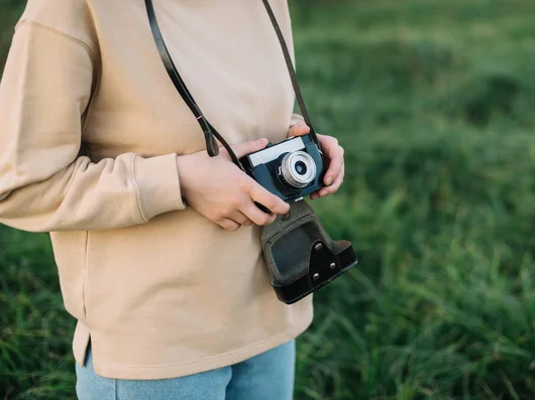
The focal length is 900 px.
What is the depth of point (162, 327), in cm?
117.3
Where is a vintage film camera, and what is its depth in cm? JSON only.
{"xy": [288, 167], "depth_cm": 118.4}
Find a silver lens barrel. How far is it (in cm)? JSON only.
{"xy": [298, 169], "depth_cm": 120.8}
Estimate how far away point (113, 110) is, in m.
1.149
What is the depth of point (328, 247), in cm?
127.8
